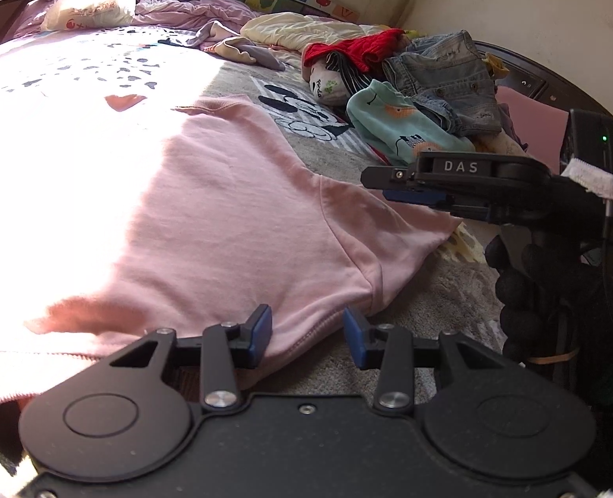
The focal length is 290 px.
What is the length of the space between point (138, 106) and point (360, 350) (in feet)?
1.026

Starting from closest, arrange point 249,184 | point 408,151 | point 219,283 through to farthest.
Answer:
point 219,283
point 249,184
point 408,151

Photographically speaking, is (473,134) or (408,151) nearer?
(408,151)

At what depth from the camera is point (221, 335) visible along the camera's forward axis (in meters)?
0.095

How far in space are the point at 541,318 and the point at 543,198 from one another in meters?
0.070

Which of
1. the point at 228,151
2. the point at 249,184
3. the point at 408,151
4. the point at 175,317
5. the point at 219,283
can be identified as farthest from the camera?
the point at 408,151

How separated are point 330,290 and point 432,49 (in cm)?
56.5

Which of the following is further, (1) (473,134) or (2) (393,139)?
(1) (473,134)

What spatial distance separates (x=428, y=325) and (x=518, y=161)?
141mm

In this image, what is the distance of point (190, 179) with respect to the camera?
208 mm

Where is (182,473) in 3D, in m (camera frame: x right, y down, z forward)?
(-0.022, 0.040, 0.037)

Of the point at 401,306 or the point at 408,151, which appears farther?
the point at 408,151

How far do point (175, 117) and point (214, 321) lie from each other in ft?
0.773

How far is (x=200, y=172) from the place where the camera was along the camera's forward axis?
0.216 metres

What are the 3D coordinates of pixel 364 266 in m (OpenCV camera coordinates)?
(0.041, 0.012, 0.203)

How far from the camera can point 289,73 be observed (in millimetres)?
711

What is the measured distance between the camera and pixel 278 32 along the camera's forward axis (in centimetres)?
86.8

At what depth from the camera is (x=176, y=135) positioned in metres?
0.233

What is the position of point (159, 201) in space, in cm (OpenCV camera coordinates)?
(-9.8, -3.1, 17.7)

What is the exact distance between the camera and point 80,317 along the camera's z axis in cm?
10.5

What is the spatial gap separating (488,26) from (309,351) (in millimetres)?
1706

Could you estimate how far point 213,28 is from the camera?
662 mm

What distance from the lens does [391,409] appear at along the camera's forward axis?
5.6 cm
